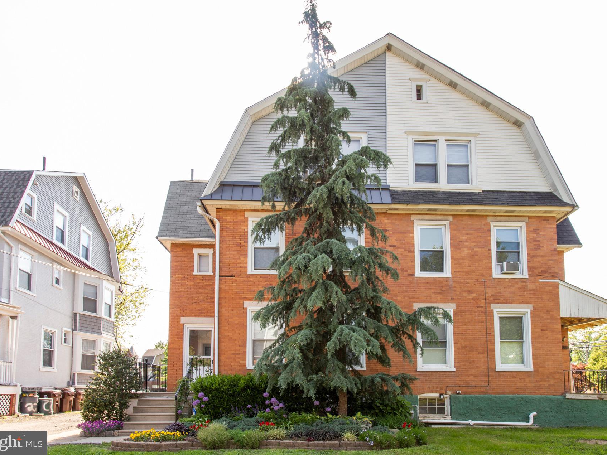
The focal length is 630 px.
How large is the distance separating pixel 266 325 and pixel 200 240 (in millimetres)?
5191

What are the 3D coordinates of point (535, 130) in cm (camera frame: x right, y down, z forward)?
(641, -269, 1727)

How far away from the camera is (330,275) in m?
13.4

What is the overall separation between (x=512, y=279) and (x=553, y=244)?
5.03 ft

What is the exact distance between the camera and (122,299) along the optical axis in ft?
120

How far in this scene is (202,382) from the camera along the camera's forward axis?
46.4 feet

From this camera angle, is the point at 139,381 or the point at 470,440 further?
the point at 139,381

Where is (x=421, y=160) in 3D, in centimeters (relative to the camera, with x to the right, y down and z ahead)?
(331, -187, 1759)

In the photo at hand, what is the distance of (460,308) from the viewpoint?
1645 centimetres

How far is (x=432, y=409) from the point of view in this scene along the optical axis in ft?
52.6

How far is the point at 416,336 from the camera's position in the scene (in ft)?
52.7

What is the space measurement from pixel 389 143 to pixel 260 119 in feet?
11.9

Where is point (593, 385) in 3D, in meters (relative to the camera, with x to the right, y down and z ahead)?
(7.91, 4.32, 17.01)

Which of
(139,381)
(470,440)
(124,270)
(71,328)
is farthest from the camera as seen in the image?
(124,270)

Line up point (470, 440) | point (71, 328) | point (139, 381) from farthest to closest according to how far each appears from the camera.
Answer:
point (71, 328)
point (139, 381)
point (470, 440)

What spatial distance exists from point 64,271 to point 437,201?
50.5ft

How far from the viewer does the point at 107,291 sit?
28.1m

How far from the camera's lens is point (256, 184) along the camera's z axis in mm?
16819

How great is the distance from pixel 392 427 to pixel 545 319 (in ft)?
20.0

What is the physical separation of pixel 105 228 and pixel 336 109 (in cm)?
1736

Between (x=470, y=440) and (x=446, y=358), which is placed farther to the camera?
(x=446, y=358)

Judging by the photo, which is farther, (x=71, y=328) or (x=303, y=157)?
(x=71, y=328)

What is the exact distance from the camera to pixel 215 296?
672 inches
